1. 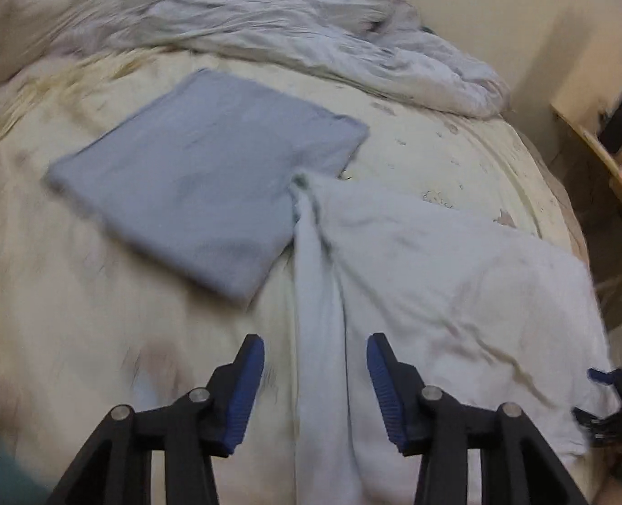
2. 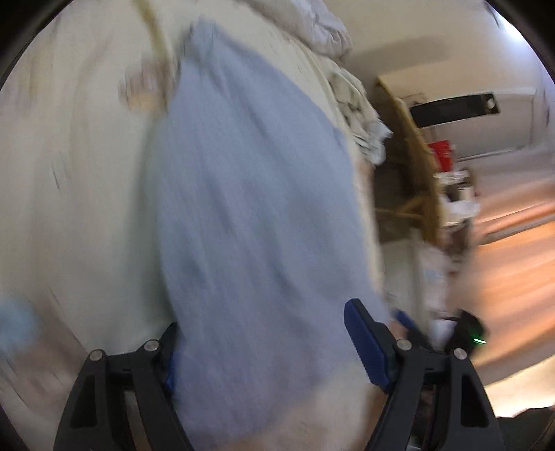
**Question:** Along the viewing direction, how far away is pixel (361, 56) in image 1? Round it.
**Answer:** 54 centimetres.

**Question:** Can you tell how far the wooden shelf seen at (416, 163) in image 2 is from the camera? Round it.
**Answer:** 66 centimetres.

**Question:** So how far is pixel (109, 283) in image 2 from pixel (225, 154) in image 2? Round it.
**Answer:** 12 centimetres.

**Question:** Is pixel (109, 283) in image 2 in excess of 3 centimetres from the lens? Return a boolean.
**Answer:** True

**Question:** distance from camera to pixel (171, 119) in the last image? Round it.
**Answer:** 12 centimetres.

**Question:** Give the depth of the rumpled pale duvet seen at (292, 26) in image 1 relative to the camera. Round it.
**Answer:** 60 centimetres.

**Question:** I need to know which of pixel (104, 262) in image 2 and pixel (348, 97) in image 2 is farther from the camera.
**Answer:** Pixel (348, 97) in image 2.

